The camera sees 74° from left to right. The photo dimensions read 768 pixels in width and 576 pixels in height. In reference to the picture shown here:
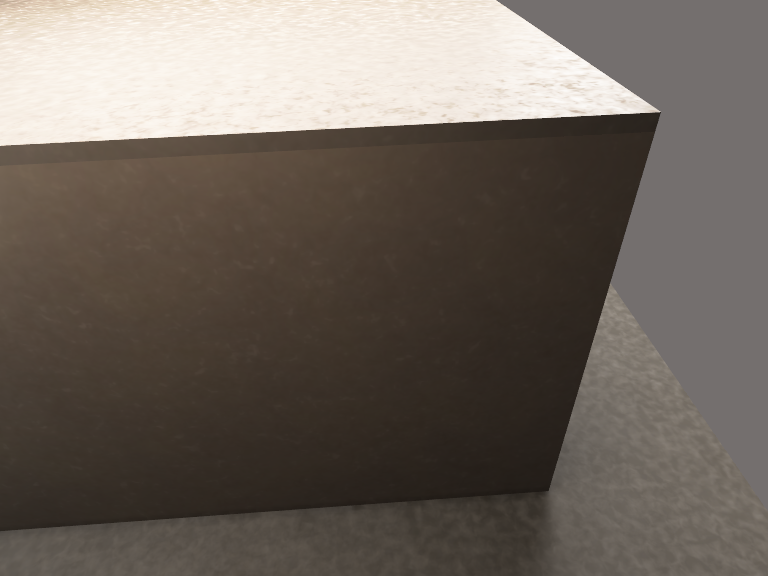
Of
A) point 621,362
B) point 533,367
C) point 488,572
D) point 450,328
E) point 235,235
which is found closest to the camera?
point 235,235

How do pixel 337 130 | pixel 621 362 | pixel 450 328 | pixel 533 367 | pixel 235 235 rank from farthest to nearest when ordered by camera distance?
pixel 621 362
pixel 533 367
pixel 450 328
pixel 235 235
pixel 337 130

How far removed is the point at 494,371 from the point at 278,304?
79.1 cm

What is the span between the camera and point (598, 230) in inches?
58.18

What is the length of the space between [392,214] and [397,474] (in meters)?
1.239

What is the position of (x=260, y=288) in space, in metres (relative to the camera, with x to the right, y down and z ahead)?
(-0.368, 0.001, 1.530)

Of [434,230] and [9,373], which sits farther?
[9,373]

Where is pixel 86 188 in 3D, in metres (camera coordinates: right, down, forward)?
(-0.758, -0.253, 1.307)

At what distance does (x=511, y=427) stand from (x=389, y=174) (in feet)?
3.883

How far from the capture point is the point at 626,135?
1308mm

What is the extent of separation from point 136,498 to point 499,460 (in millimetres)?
1526

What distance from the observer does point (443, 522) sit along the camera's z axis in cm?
220.6

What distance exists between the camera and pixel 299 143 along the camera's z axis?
1.269m

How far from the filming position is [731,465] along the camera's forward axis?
93.77 inches

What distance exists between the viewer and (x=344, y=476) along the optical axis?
214.2 cm

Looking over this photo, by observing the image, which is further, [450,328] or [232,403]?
[232,403]

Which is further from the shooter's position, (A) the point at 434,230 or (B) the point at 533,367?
(B) the point at 533,367

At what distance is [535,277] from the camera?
1.568 m

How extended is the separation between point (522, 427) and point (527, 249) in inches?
33.23

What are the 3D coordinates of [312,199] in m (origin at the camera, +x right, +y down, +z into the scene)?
(-0.190, -0.235, 1.364)

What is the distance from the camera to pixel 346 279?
1529mm

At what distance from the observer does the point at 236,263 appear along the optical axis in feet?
4.827

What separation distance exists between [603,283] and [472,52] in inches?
36.31
